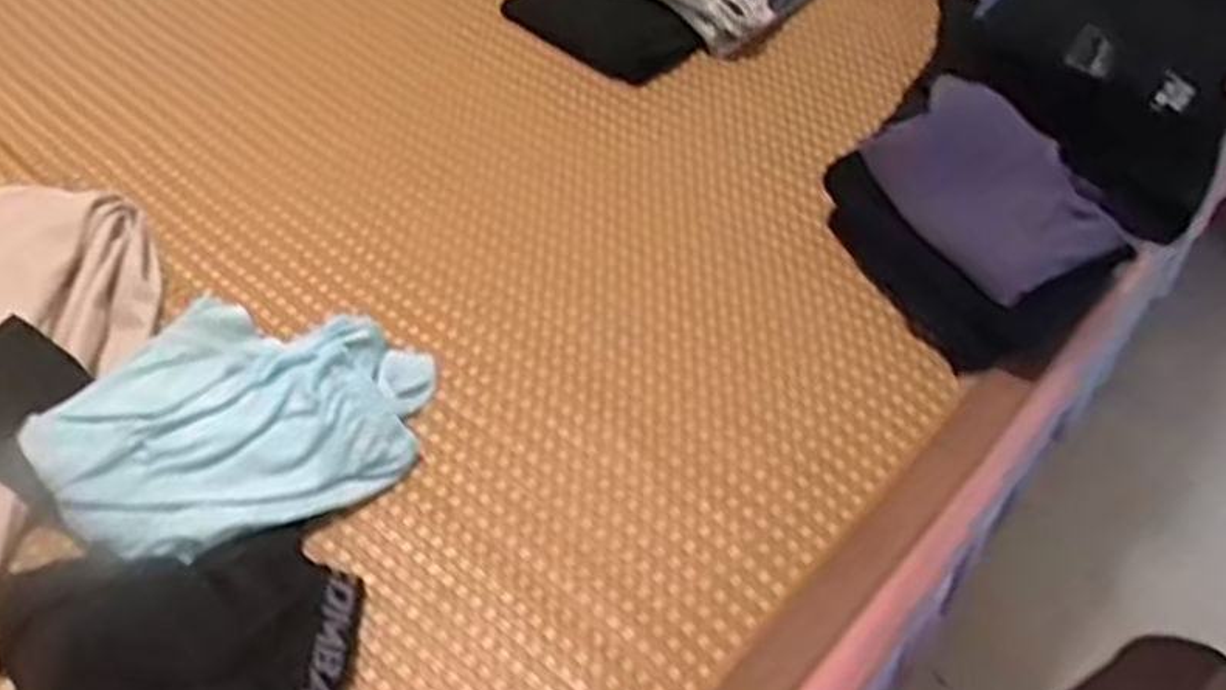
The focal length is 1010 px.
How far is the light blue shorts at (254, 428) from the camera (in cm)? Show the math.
Endpoints: (40, 483), (430, 354)
Actual size ≈ 34.8 cm
Apparent size = √((430 − 40)² + (483 − 354)²) = 411 px
Depth = focal length × actual size / apparent size = 1010 × 34.8 / 411 = 85.5 cm
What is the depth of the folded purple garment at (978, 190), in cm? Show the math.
Endpoints: (930, 85), (1084, 265)
Actual size ≈ 22.1 cm
Apparent size = √((1084 − 930)² + (265 − 85)²) = 237 px
Depth = focal length × actual size / apparent size = 1010 × 22.1 / 237 = 94.2 cm
